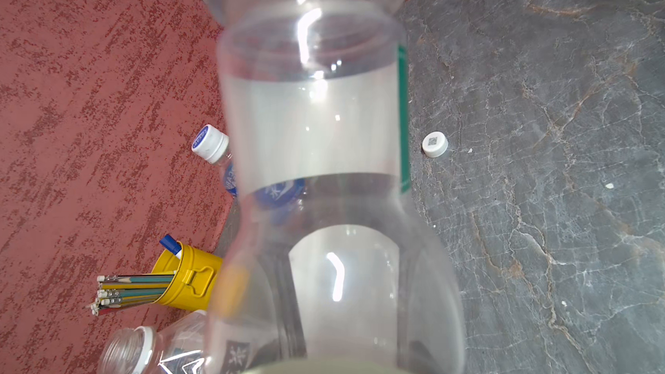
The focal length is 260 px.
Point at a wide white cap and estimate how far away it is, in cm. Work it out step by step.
Location: (211, 140)
Edge pixels: (202, 157), (220, 130)
Size in pixels = √((220 - 202)² + (157 - 130)²) = 32 px
Real size ≈ 3.0 cm
Depth = focal length × real size / size in pixels = 260 × 3.0 / 32 = 24.4 cm
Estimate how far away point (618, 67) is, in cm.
25.7
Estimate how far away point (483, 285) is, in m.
0.247
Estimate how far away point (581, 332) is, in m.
0.197
